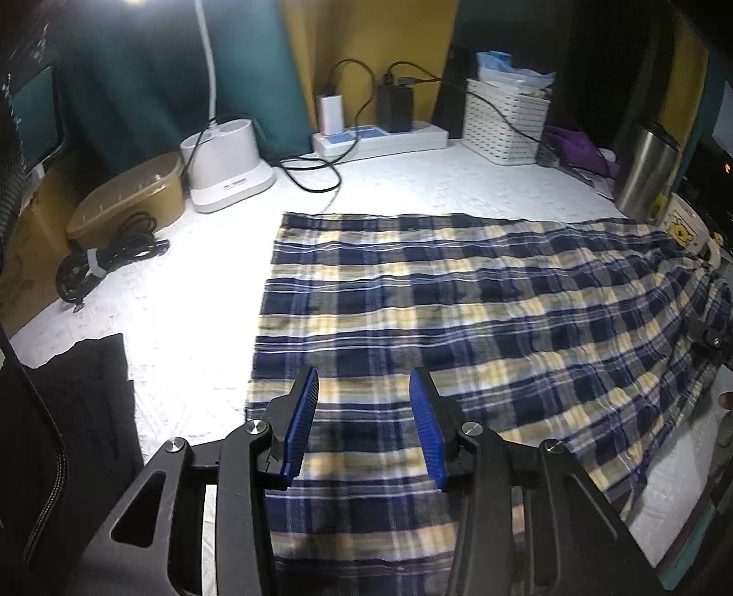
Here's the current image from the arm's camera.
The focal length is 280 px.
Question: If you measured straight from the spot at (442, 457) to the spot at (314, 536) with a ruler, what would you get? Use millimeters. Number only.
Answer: 84

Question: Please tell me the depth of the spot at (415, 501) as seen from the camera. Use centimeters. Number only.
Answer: 11.1

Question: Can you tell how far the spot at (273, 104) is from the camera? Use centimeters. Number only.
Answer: 25.6

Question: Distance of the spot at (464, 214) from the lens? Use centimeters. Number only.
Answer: 23.8

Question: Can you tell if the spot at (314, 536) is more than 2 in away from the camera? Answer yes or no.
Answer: Yes.

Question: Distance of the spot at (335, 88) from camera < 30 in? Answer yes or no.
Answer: Yes.

